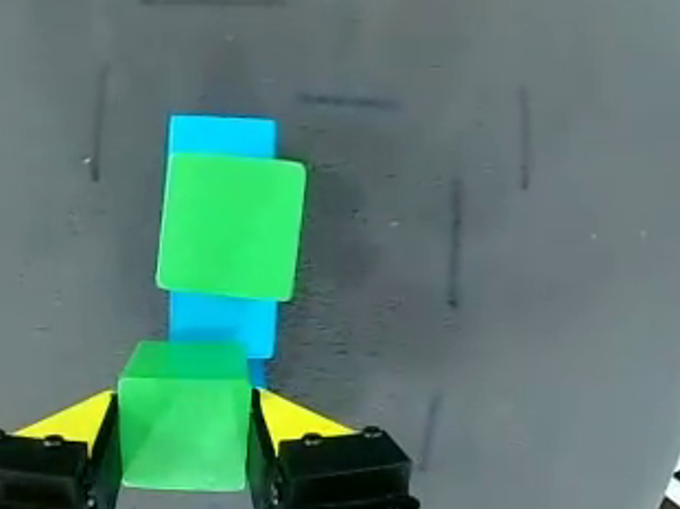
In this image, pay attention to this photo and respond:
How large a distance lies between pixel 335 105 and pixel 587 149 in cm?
11.3

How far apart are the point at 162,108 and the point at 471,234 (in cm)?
11.9

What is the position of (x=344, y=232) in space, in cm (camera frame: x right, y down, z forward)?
(0.2, -0.7, 15.8)

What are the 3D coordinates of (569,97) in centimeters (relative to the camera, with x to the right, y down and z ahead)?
(10.3, -6.2, 17.3)

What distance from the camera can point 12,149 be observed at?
131 millimetres

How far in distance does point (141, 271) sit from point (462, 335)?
0.119 m

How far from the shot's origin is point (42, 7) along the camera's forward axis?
12.8 centimetres

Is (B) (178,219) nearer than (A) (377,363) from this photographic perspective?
Yes

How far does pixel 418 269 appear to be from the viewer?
0.165 metres

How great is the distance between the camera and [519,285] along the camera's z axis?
0.571 feet

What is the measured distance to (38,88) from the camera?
0.131 metres

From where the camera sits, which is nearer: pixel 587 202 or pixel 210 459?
pixel 210 459

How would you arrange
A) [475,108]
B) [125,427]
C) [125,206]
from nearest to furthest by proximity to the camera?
[125,427] → [125,206] → [475,108]

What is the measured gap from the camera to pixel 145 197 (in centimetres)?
14.3

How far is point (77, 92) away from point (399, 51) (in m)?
0.117

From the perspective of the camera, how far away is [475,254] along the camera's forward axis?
0.169m

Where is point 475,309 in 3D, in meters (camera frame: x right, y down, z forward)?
(0.053, 0.021, 0.171)

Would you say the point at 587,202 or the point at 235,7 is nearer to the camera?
the point at 235,7

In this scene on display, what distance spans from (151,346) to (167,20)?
0.366 ft

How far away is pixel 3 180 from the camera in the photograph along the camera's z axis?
5.18 inches

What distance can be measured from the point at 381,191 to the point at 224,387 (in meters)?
0.092

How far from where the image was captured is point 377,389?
16.6 cm

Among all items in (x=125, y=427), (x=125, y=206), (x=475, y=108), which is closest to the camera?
(x=125, y=427)
